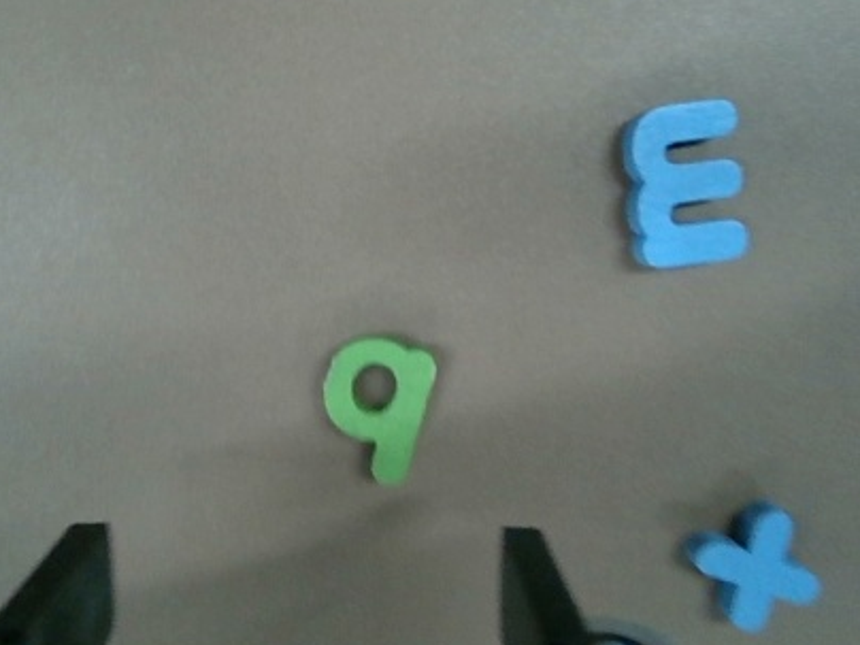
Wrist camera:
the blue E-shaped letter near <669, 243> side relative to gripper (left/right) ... right
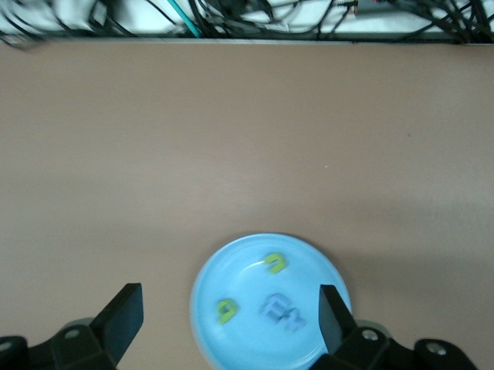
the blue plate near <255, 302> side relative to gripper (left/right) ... right
